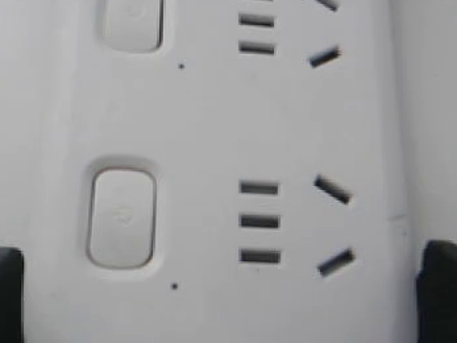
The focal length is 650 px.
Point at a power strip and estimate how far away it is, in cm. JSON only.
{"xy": [221, 269], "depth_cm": 11.5}
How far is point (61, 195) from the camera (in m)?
0.116
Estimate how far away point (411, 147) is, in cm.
16.2
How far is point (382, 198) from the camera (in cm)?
12.5
